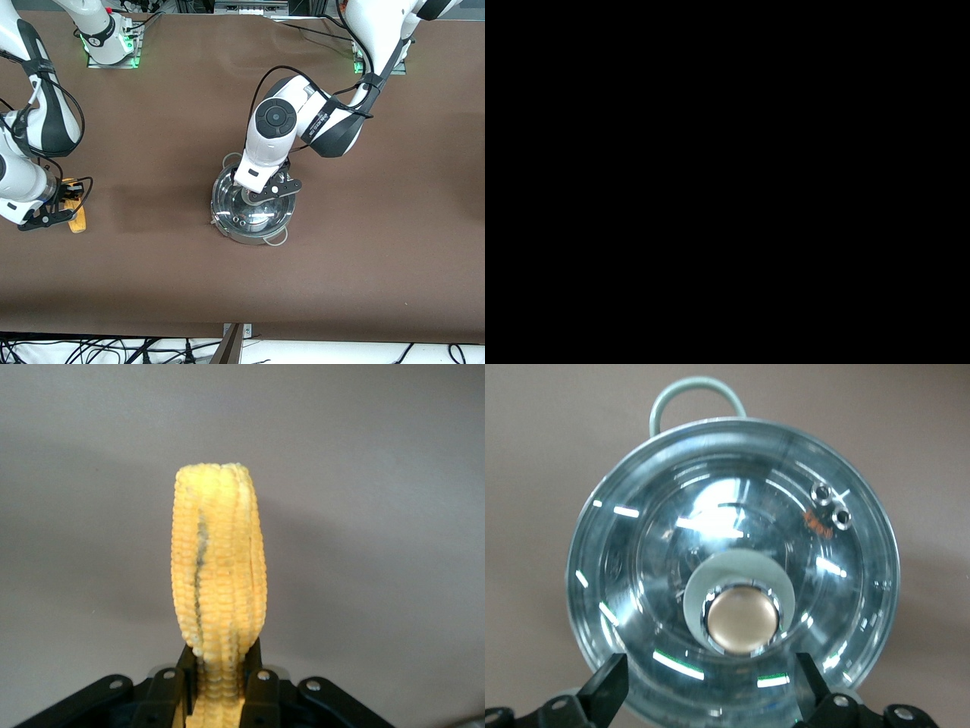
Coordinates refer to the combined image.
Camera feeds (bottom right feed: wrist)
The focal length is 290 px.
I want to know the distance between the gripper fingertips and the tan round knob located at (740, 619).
1.4 in.
